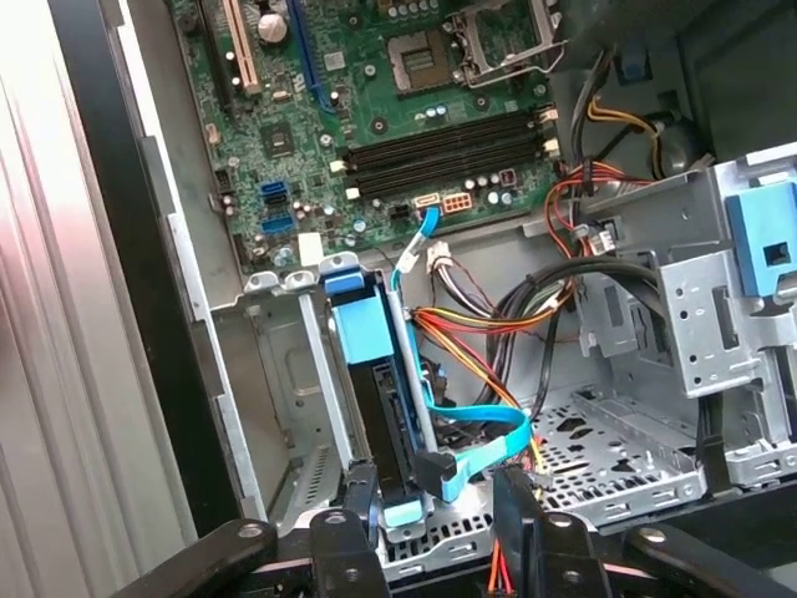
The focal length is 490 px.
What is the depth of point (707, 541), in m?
0.21
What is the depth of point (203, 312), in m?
0.20
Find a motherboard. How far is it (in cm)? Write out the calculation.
Position in the image: (346, 123)
Endpoints: (206, 140), (535, 68)
Apparent size = √((535 - 206)² + (140 - 68)²) = 337 px
True size ≈ 23.1 cm
Depth = focal length · true size / apparent size = 490 · 23.1 / 337 = 33.6 cm
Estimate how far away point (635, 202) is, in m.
0.28
